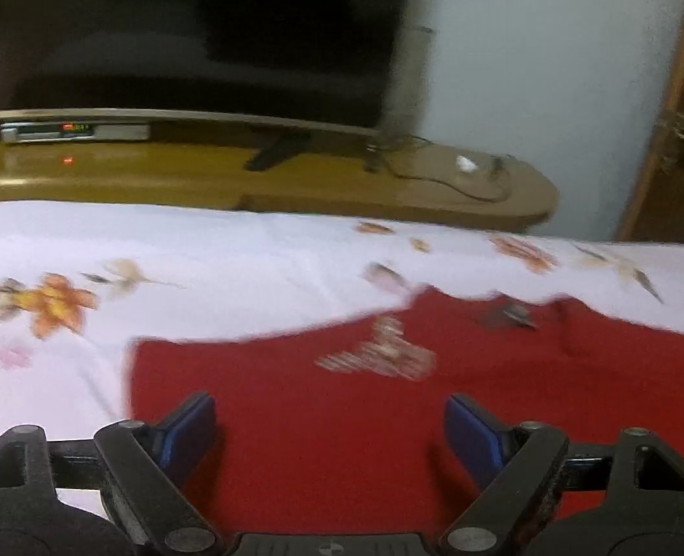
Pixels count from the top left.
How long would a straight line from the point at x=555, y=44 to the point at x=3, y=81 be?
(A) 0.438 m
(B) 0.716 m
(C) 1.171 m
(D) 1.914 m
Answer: C
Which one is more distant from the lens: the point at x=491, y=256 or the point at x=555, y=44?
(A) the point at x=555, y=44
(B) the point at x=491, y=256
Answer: A
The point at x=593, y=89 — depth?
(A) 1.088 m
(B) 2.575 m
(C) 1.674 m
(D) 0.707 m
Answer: A
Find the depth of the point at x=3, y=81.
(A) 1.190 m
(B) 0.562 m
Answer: B
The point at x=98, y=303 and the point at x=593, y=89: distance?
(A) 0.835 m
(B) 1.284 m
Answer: B
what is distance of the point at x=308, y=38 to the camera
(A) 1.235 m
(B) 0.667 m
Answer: B
